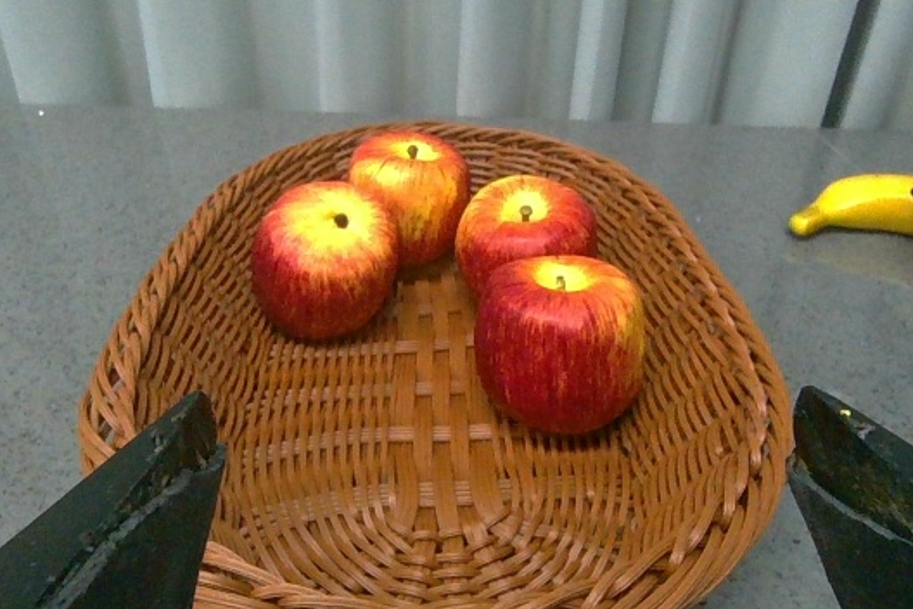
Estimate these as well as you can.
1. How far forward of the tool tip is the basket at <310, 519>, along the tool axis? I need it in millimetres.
87
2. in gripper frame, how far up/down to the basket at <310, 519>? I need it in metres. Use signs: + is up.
-0.13
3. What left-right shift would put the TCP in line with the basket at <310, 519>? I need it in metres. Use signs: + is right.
-0.05
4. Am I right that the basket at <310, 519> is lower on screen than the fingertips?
yes
